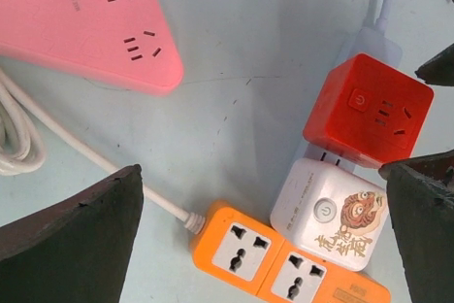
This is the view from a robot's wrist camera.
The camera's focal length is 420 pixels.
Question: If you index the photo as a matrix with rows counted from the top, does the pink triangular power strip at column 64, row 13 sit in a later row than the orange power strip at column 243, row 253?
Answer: No

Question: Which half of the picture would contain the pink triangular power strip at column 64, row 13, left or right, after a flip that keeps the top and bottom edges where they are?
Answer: Right

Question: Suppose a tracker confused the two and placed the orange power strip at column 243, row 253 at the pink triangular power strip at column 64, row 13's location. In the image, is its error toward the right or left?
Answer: Left

